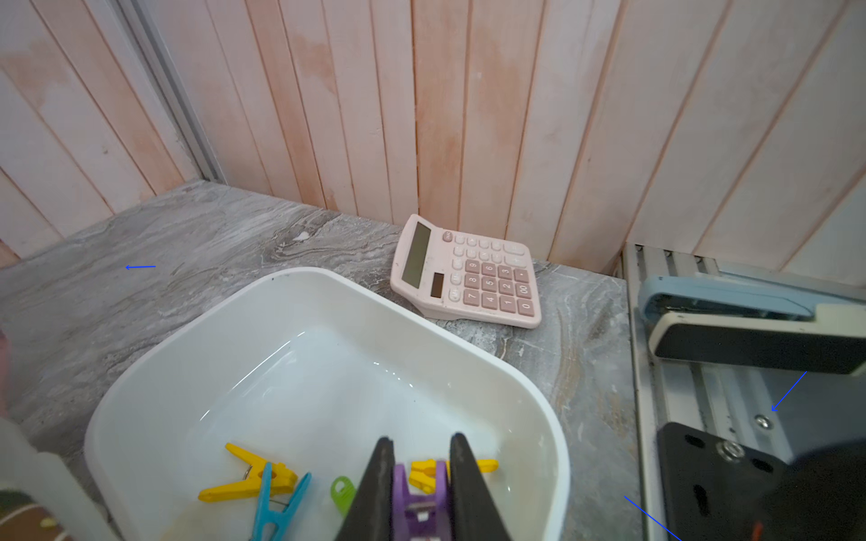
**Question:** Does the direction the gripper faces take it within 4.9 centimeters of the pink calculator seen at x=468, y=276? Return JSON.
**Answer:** {"answer": false}

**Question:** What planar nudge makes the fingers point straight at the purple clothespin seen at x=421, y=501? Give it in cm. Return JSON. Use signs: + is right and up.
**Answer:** {"right_cm": -0.1, "up_cm": 0.0}

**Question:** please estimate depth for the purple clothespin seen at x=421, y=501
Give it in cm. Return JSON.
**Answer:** {"answer_cm": 8.3}

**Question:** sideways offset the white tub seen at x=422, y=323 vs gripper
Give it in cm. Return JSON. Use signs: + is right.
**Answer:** {"right_cm": -0.2}

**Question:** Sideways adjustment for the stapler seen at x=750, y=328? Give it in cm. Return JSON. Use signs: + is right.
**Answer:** {"right_cm": 24.4}

